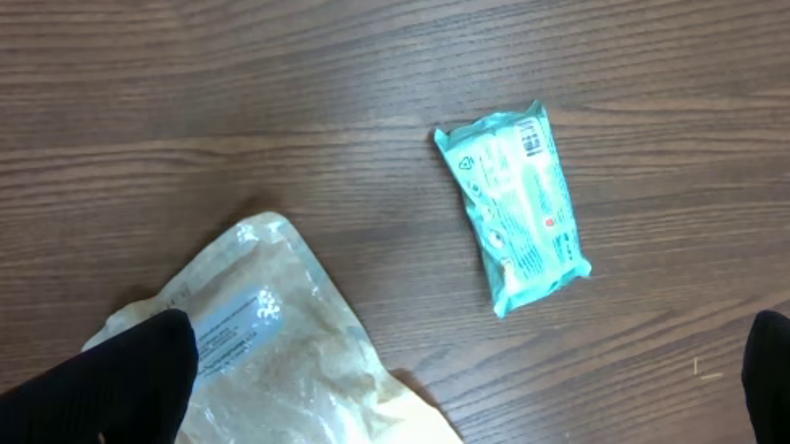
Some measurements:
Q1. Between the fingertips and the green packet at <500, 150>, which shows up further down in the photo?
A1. the fingertips

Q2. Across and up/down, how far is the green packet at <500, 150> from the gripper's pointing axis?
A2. right 0.025 m, down 0.078 m

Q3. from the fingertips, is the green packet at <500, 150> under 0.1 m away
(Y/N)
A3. N

